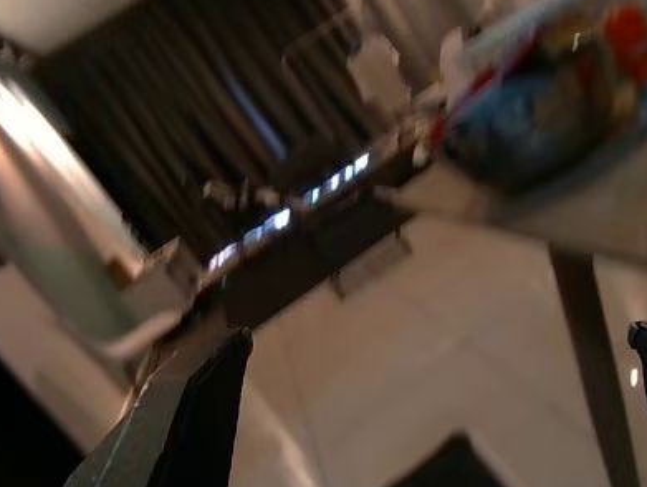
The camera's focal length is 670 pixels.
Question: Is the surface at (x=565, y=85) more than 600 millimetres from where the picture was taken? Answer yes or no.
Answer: No.

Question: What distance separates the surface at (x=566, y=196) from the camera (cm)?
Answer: 49.2 centimetres.

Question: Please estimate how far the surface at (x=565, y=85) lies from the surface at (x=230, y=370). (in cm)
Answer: 46.1 centimetres.

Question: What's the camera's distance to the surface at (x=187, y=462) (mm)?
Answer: 79 millimetres.

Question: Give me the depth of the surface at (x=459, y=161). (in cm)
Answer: 56.0 centimetres.

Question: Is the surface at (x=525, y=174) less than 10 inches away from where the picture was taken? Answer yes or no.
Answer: No.

